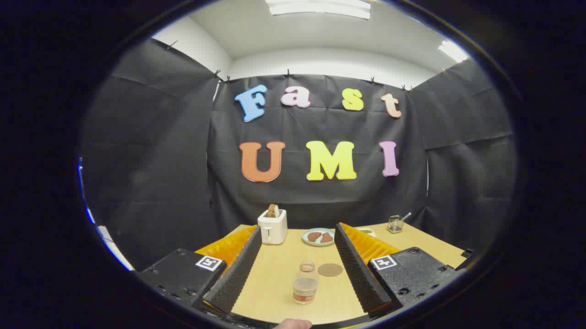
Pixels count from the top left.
- From this vantage point, how far off is the round brown coaster seen at (330, 269)? In cm, please. Roughly is fine. Return JSON.
- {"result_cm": 43}
- From this vantage point, how far off is the spot at (312, 91)? In cm, please. Roughly is fine. Return JSON.
- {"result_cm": 103}
- From this vantage point, how far off is the plate seen at (318, 237)? In cm, please. Roughly is fine. Return JSON.
- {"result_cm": 73}
